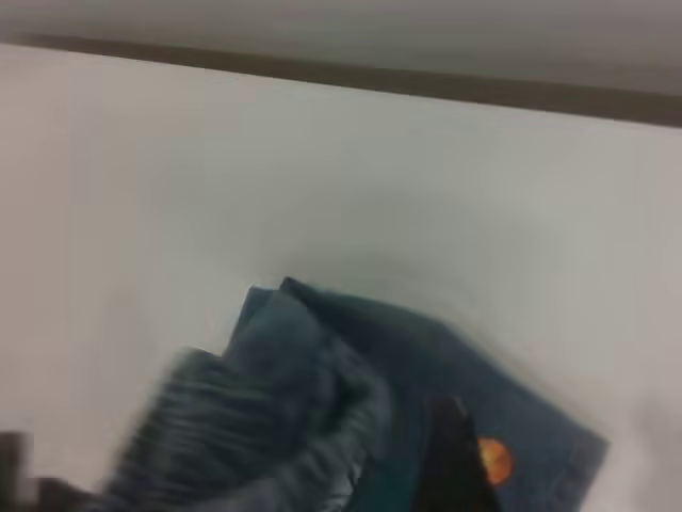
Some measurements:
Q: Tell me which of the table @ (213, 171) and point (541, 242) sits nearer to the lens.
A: point (541, 242)
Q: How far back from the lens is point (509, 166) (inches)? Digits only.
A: 18.2
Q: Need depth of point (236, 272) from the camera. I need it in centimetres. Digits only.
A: 54.3
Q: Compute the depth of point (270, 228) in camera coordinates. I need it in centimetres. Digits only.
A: 53.9
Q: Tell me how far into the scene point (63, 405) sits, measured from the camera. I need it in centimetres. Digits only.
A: 58.5
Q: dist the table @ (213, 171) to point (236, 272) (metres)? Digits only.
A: 0.101
